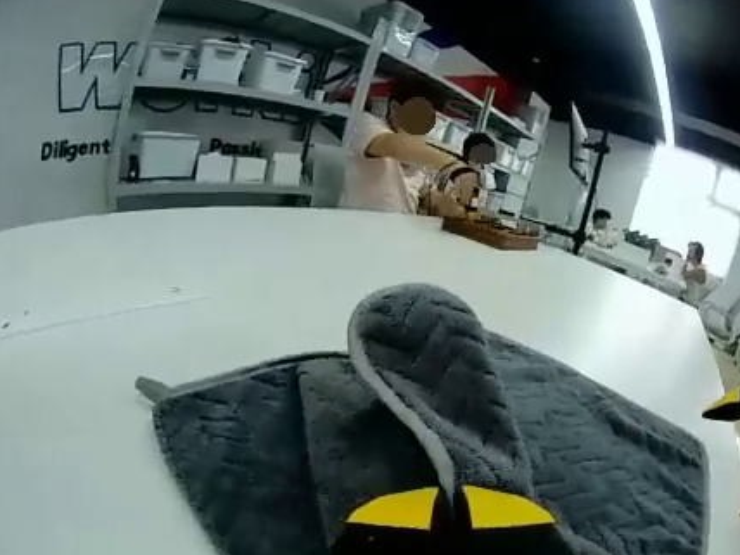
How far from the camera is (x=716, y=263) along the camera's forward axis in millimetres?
3348

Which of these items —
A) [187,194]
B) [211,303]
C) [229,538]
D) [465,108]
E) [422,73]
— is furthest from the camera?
[465,108]

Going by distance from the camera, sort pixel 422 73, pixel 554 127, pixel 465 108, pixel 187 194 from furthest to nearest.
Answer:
pixel 554 127, pixel 465 108, pixel 422 73, pixel 187 194

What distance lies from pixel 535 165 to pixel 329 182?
4.19 m

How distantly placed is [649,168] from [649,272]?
303.9cm

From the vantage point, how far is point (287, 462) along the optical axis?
0.18 meters

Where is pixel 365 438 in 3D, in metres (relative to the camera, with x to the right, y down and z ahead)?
(-0.005, 0.088, 0.189)

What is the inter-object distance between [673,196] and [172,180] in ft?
19.25

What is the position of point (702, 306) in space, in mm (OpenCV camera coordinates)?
(3119, 171, 2395)

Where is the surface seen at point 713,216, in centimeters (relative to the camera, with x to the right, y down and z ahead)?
(468.2, -108.6, 339.2)

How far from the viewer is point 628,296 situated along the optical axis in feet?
2.89

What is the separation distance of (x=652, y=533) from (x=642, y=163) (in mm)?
5944

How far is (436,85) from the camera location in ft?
9.90

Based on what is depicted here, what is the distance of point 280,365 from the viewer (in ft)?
0.88

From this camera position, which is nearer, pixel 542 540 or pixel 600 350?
pixel 542 540

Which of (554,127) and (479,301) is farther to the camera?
(554,127)

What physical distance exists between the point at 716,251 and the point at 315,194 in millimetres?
5236

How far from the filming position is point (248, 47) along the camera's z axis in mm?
1689

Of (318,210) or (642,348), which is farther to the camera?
(318,210)

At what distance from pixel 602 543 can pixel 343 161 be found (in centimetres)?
162.3

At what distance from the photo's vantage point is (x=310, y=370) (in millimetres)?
264

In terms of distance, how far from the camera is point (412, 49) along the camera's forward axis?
8.484 ft

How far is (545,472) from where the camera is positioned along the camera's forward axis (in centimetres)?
19.9
